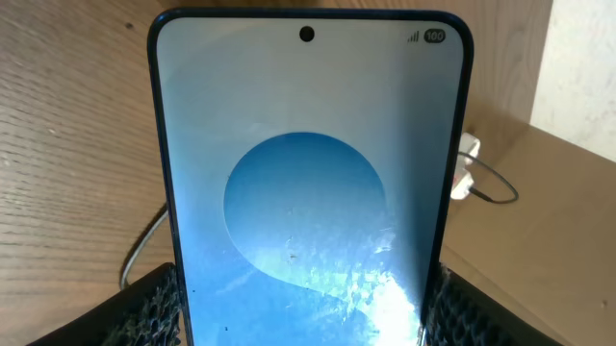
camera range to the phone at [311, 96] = 3 inches
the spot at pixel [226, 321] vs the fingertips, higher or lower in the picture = lower
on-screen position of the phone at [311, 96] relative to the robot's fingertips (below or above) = above
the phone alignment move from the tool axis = 0 inches right and 2 inches up
